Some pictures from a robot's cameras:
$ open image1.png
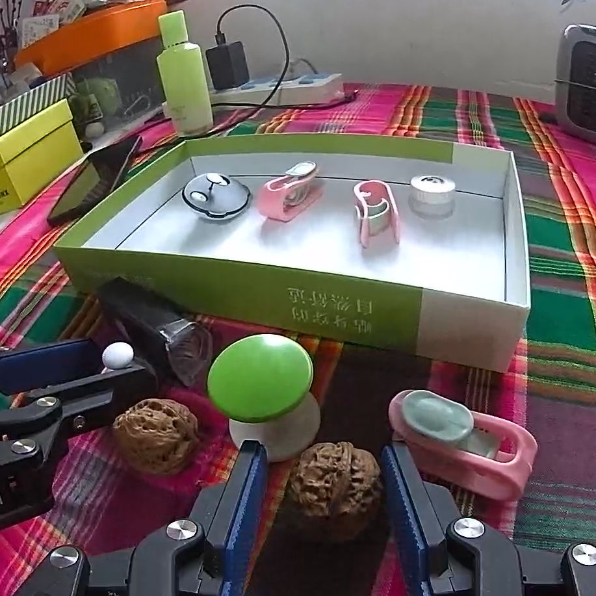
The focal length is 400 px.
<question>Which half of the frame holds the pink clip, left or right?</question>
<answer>right</answer>
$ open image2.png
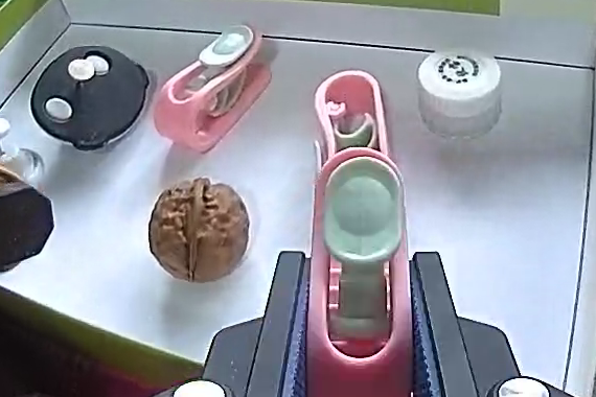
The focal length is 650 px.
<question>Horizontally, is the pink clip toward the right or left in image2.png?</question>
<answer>left</answer>
